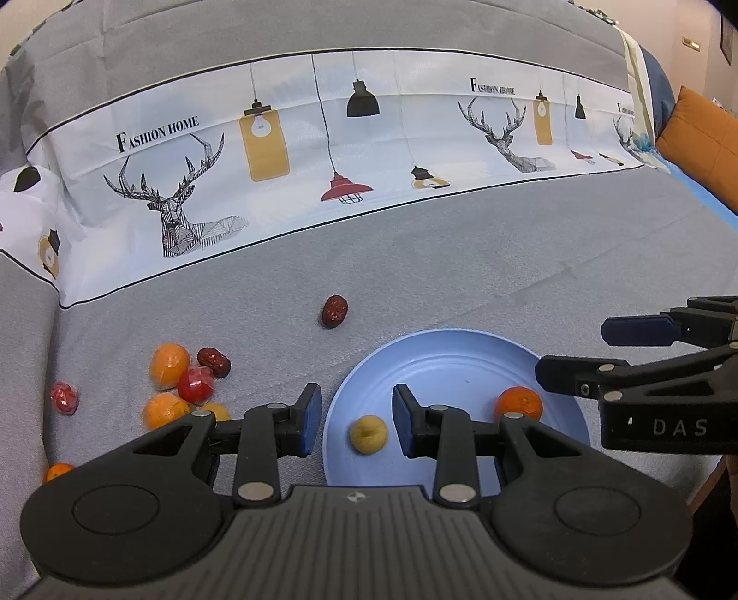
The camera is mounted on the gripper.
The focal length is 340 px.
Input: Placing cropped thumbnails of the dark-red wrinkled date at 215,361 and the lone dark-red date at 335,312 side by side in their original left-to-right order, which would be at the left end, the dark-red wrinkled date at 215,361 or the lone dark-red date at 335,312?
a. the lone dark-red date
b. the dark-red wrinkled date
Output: b
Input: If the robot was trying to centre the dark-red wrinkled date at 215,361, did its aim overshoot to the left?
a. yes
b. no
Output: b
